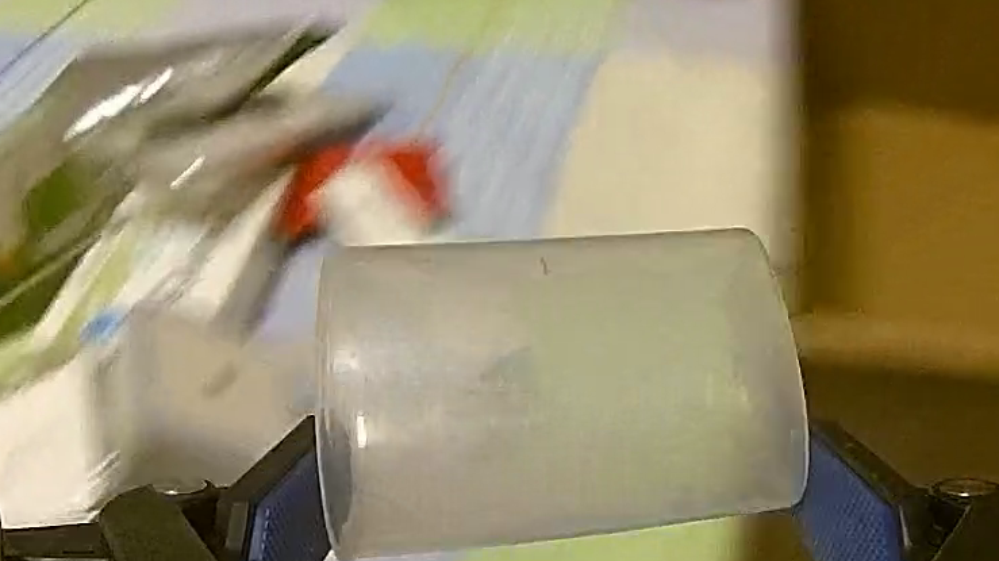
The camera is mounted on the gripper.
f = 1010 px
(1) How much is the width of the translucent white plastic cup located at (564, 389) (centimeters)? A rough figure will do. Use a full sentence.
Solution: The breadth of the translucent white plastic cup located at (564, 389) is about 4 cm.
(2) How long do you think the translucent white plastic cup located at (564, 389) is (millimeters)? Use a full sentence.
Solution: The longest measurement of the translucent white plastic cup located at (564, 389) is around 64 mm.
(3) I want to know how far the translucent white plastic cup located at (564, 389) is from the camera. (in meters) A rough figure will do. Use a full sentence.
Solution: Along the camera's viewing axis, the translucent white plastic cup located at (564, 389) is 0.13 m out.
